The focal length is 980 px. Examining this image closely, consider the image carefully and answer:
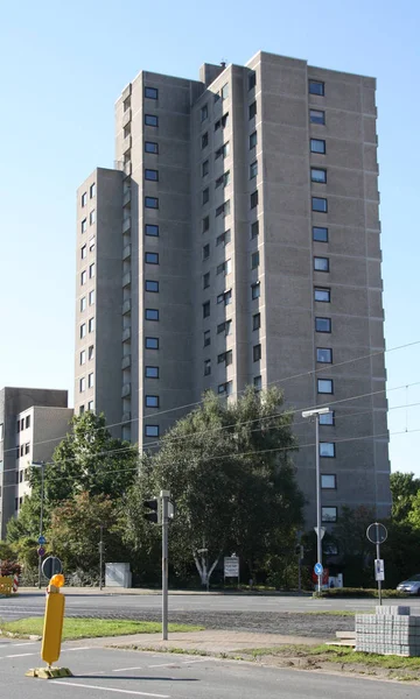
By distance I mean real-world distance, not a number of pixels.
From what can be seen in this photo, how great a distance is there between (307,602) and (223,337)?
37992 millimetres

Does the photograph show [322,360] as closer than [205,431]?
No

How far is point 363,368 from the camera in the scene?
72.1m

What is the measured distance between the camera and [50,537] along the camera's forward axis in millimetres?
62656

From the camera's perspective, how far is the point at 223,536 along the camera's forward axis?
184ft

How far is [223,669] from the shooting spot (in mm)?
15164

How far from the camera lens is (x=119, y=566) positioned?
188 feet

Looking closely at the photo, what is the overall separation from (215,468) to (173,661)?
39.4m

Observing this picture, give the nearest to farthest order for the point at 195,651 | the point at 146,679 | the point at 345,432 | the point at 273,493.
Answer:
the point at 146,679, the point at 195,651, the point at 273,493, the point at 345,432

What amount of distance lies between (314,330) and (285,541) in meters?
18.5

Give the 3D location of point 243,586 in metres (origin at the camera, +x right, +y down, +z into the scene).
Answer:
(1.91, 13.63, 56.22)

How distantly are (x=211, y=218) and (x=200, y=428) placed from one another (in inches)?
955

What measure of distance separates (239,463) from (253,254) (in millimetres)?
20154

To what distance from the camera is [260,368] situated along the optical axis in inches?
2731

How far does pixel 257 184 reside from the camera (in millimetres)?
72562

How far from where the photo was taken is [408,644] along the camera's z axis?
15.1 metres

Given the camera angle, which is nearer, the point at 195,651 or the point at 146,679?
the point at 146,679

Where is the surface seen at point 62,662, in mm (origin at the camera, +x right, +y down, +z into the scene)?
(-2416, 5128, 16031)

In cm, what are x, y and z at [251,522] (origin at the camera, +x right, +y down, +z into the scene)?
(237, 992, 5609)

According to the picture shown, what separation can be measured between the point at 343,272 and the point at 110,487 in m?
23.6

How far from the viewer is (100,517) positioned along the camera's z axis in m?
61.0

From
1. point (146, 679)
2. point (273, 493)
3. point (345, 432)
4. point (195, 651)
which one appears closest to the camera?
point (146, 679)
